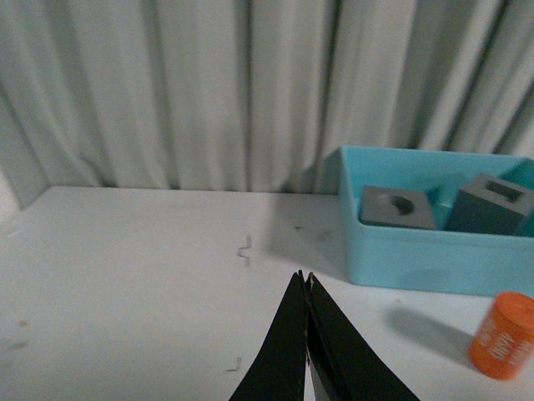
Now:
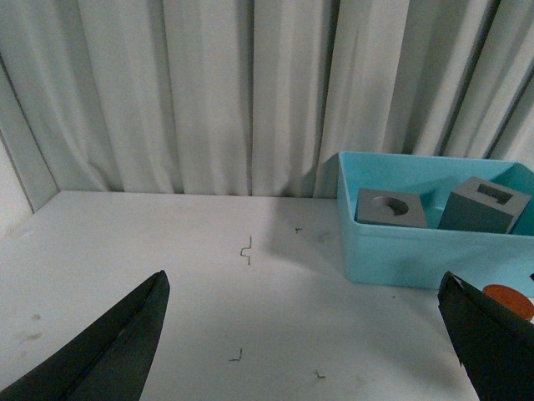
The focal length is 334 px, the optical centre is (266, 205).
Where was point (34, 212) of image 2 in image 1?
[23, 209]
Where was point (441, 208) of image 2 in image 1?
[448, 205]
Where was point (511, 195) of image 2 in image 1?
[520, 193]
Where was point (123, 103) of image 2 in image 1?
[114, 95]
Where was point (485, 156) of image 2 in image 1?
[493, 151]
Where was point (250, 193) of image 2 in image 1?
[249, 189]
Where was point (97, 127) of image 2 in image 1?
[88, 120]
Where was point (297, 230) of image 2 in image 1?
[297, 228]
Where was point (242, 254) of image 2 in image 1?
[240, 254]
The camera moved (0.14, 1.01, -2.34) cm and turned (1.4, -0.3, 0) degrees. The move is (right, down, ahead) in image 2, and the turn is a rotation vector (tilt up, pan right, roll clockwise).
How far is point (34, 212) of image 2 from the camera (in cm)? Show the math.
In image 1: (23, 209)
Lens distortion: small
With the camera's turn undone = (23, 209) rotated by (-1.4, 0.3, 0) degrees = (26, 217)
Shift in x = 26 - 34 = -8 px, too small to triangulate
Depth ≈ 61.4 cm
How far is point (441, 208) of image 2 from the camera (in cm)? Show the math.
In image 1: (448, 205)
Lens distortion: small
With the camera's turn undone = (448, 205) rotated by (-1.4, 0.3, 0) degrees = (450, 213)
Shift in x = 450 - 441 = 9 px, too small to triangulate
Depth ≈ 63.2 cm
